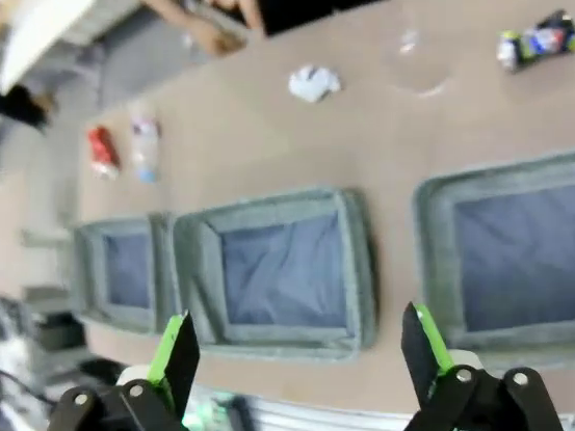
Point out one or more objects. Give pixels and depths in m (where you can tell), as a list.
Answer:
- dark multicoloured crushed can (540,41): 0.349 m
- crumpled white paper ball (313,81): 0.519 m
- clear plastic cup (417,61)

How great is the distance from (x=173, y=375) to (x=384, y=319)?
42.3 centimetres

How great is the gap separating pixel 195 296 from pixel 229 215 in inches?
5.56

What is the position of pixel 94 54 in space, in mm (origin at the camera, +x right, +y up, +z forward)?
(-1493, 1262, 2518)

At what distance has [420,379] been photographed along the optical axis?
0.113m

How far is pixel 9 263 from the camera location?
143.3 centimetres

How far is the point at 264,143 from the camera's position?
59.7 centimetres

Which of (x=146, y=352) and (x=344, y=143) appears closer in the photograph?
(x=344, y=143)

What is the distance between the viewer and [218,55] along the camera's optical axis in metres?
0.766

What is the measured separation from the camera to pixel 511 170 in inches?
15.12

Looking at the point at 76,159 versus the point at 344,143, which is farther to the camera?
the point at 76,159

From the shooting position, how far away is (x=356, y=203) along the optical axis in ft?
1.530

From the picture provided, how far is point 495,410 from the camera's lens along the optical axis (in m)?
0.084

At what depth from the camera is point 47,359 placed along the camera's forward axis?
1.398 m

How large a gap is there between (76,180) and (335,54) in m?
2.621

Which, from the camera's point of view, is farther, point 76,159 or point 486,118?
point 76,159

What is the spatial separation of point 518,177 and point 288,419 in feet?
2.090

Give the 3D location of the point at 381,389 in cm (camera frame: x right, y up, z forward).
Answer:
(13.2, -24.4, 48.6)
